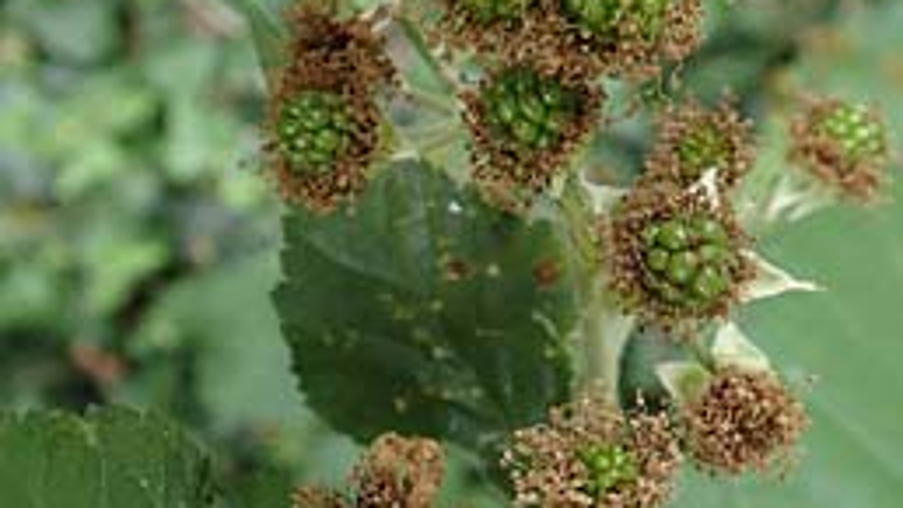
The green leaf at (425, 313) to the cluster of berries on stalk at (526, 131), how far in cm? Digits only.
5.3
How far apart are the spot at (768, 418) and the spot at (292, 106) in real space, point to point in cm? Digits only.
5.0
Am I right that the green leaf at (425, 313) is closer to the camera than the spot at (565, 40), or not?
no
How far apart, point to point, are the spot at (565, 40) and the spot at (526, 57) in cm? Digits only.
0.4
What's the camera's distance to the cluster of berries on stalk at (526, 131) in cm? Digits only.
27.2
